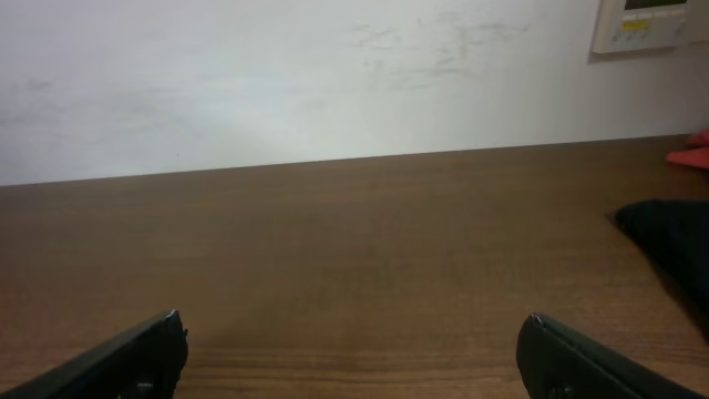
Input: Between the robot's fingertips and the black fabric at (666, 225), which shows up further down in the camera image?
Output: The robot's fingertips are further down in the camera image.
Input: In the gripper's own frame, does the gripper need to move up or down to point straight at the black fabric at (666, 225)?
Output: It's down in the gripper's frame.
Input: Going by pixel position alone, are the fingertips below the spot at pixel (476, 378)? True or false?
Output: False.
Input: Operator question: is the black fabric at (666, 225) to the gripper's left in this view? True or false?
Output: false
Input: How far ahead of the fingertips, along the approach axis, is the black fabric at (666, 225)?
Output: I'd say 9.3 in.
